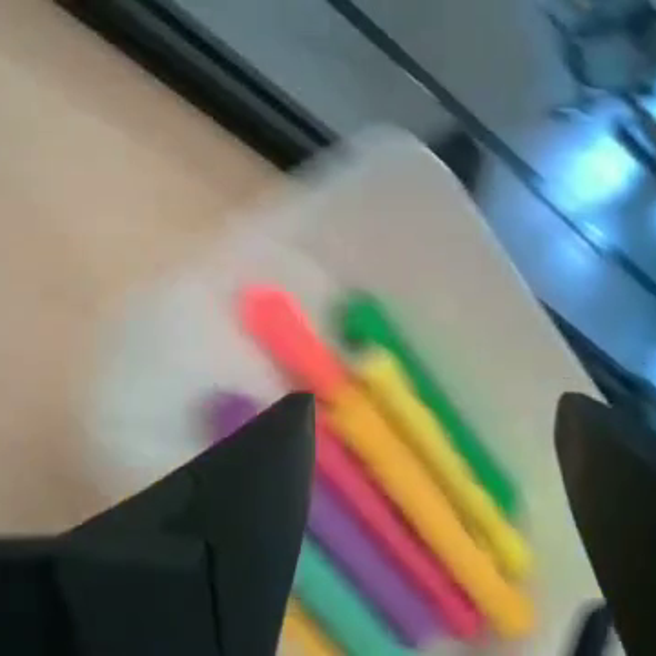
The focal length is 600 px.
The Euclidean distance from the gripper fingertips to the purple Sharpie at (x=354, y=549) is 0.119 m.
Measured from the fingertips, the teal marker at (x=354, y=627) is 0.129 m away.
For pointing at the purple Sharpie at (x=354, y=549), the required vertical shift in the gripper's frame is down.
